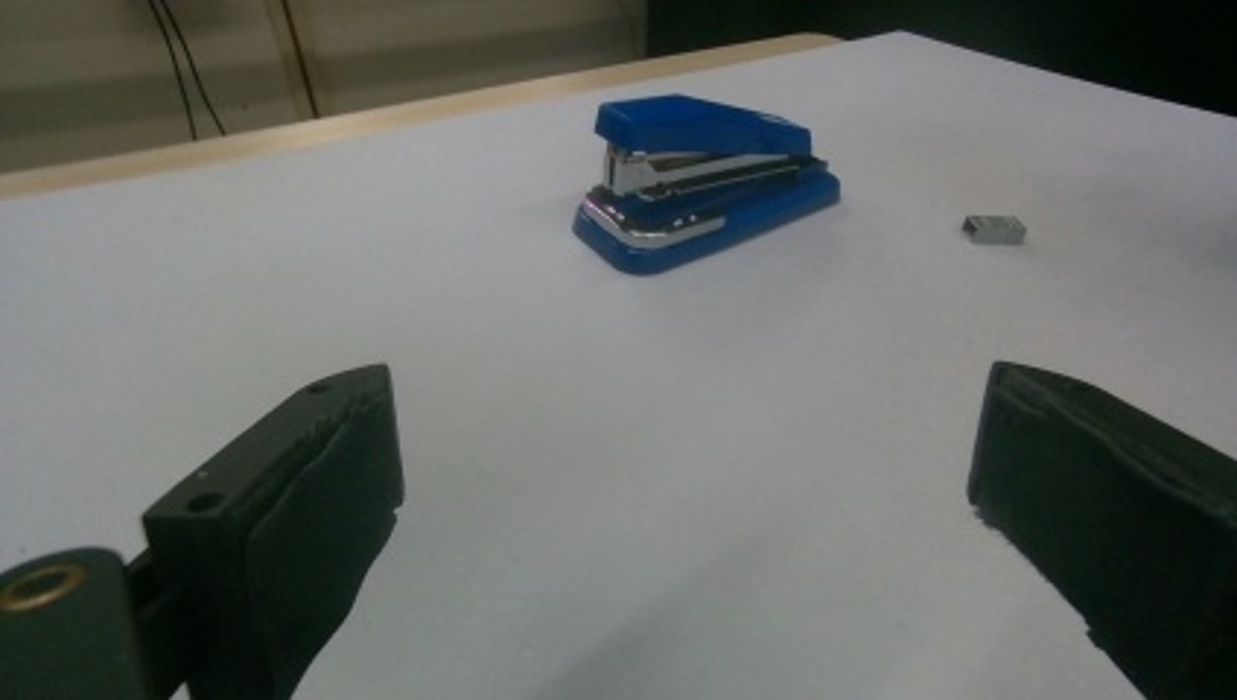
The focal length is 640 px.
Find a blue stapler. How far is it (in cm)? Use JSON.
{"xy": [716, 173], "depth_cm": 28.3}
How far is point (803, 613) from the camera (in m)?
0.154
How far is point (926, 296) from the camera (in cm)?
26.0
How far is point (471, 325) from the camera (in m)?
0.237
